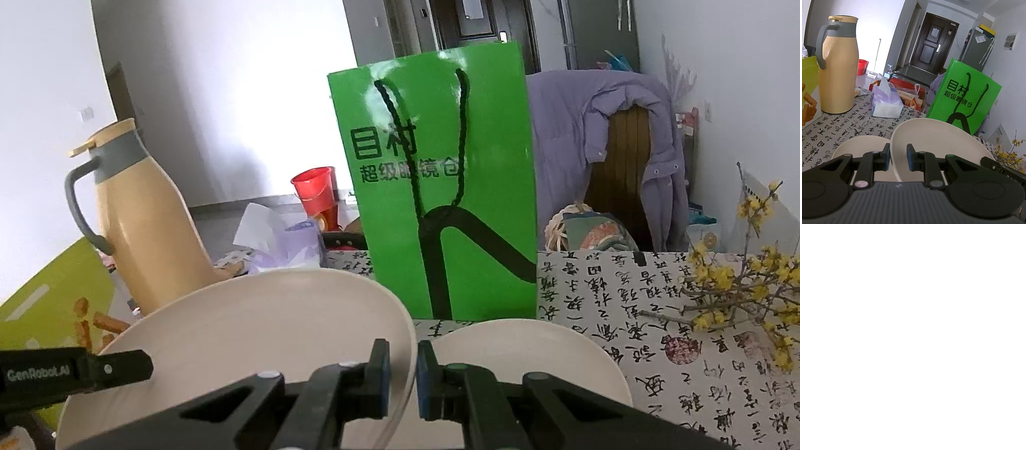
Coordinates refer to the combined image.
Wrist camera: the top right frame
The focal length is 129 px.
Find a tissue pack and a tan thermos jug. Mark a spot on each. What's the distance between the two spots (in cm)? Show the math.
Tissue pack: at (886, 101), depth ≈ 46.2 cm
Tan thermos jug: at (838, 68), depth ≈ 33.9 cm
Gap in the image plane ≈ 16.3 cm
Depth gap = 46.2 - 33.9 = 12.3 cm
Distance = sqrt(gap in the image plane^2 + depth gap^2) = sqrt(16.3^2 + 12.3^2) = 20.4 cm
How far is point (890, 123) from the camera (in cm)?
47.4
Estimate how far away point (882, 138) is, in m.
0.366
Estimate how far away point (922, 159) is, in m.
0.105
